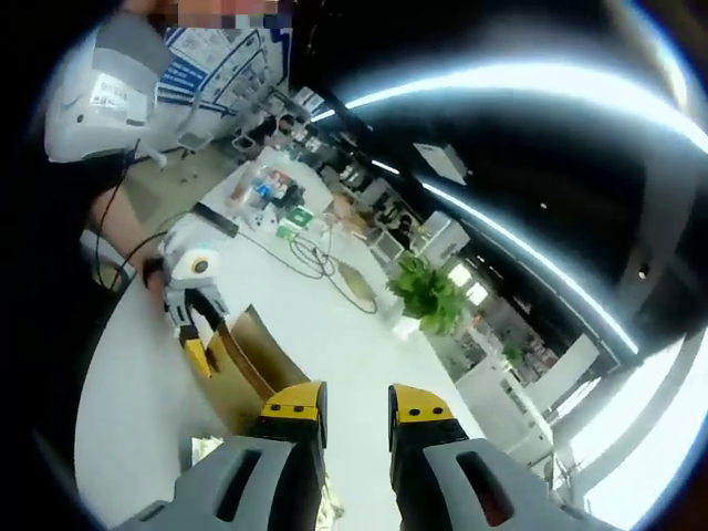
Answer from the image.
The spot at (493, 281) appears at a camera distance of 522 cm.
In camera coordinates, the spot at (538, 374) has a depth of 382 cm.
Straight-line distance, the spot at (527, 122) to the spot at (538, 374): 493 cm.
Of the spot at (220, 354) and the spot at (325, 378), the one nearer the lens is the spot at (220, 354).
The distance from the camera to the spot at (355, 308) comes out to 86 cm.
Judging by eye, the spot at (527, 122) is 158 cm from the camera.
